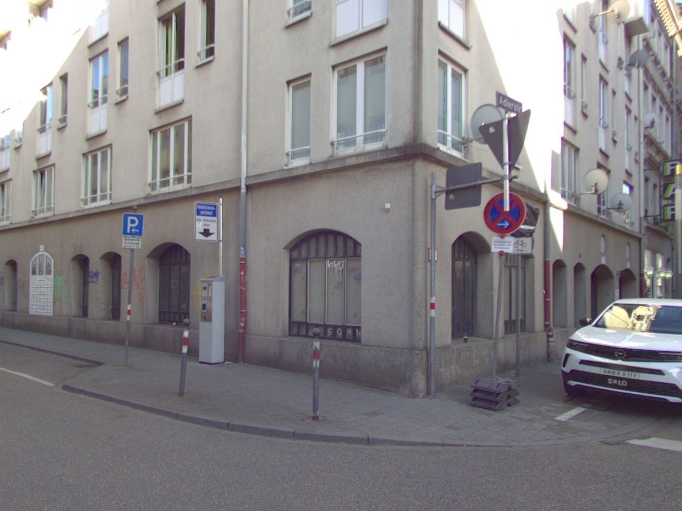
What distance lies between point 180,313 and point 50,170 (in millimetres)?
7876

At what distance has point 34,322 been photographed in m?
15.3

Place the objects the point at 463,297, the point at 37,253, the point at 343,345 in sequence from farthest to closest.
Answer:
the point at 37,253
the point at 463,297
the point at 343,345

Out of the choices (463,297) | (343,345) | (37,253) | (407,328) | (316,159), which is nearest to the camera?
(407,328)

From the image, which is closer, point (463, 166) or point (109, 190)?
point (463, 166)

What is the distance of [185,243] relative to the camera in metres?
11.0

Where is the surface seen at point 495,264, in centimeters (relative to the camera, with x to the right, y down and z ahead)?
(284, 18, 994)

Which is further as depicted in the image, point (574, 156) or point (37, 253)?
point (37, 253)

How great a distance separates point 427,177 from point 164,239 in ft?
21.2

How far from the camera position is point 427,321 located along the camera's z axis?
7.78 metres

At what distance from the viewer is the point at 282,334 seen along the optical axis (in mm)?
9234

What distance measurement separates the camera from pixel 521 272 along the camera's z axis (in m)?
11.4

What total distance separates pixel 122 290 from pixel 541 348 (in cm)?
990

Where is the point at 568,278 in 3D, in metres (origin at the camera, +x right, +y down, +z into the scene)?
(5.59, 0.56, 13.48)

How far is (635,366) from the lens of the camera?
7273 millimetres

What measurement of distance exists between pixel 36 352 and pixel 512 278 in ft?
37.5

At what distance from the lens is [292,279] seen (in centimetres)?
937

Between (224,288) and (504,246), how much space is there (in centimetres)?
542

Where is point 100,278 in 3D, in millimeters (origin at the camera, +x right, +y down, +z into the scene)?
(-6513, 601, 13170)

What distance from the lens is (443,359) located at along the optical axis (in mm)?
8056

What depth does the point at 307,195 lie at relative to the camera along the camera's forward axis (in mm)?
9024

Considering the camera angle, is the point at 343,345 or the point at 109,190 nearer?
the point at 343,345

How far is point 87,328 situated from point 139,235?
18.4 feet
